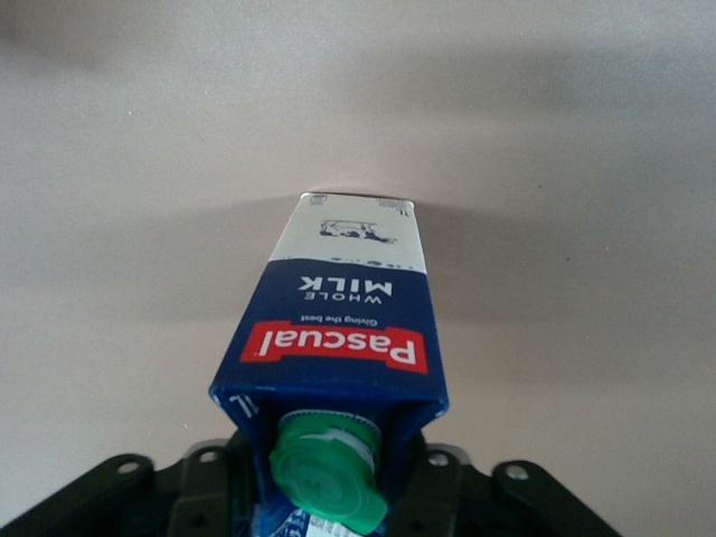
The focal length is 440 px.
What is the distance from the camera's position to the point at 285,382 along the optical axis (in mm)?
118

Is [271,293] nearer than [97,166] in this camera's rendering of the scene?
Yes

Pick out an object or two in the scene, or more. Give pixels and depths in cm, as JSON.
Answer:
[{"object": "carton", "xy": [336, 348], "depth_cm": 13.0}, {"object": "round green cap", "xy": [329, 469], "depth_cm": 11.5}]

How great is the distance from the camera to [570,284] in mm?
309

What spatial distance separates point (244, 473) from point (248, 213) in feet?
0.669

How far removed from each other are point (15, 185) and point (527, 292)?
1.199 ft

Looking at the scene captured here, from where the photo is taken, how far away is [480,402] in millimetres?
360

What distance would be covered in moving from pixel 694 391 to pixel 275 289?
36.5 cm

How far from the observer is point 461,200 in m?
0.286

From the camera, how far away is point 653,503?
405 mm

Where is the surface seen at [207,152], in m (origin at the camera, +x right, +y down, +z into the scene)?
(-0.100, -0.078, 0.279)

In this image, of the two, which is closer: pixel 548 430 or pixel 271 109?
pixel 271 109

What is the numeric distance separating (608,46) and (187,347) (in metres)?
0.353

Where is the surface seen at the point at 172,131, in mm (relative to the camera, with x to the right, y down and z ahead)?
(-120, -90, 275)

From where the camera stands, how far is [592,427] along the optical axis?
36.7cm

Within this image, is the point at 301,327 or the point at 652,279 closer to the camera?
the point at 301,327

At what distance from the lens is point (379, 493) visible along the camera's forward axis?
0.123 metres

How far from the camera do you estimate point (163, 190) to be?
292 millimetres
